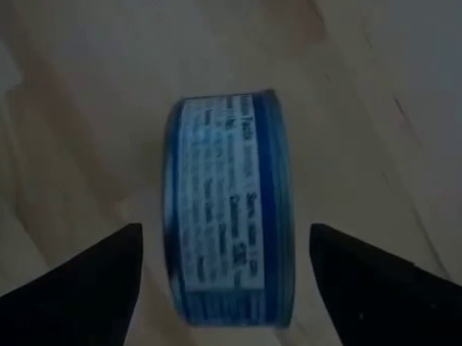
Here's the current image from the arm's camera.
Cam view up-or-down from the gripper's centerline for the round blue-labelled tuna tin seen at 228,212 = up
